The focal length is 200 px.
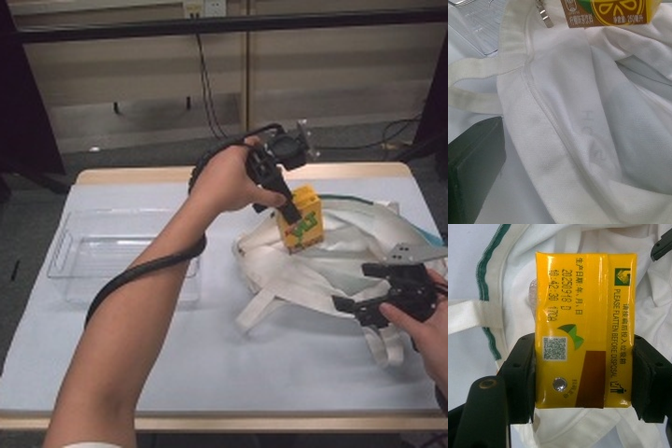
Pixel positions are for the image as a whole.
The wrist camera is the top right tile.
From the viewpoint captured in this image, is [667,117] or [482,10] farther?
[482,10]

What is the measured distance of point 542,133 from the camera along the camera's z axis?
0.118 meters

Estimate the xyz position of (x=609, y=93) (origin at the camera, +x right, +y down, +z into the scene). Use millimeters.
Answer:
(40, -15, 161)

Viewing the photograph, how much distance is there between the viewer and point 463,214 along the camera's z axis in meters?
0.062

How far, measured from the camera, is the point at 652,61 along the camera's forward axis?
7.27 inches

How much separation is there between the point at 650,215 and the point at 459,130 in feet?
0.668

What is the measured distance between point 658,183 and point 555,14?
0.198m

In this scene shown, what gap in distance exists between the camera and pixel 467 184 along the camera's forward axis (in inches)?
2.53

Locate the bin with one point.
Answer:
(472,14)

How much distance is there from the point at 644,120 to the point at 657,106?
5.8 cm

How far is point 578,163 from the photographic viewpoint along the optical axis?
4.20 inches

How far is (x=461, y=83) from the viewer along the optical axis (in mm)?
275

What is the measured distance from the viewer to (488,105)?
23.0 cm

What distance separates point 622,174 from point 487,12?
0.964ft

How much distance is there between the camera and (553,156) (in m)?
0.109

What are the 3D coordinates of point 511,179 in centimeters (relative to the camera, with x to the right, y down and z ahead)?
(-4.1, 5.8, 17.8)

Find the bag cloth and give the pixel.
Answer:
(639, 93)

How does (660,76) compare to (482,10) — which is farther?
(482,10)

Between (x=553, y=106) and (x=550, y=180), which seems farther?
(x=553, y=106)
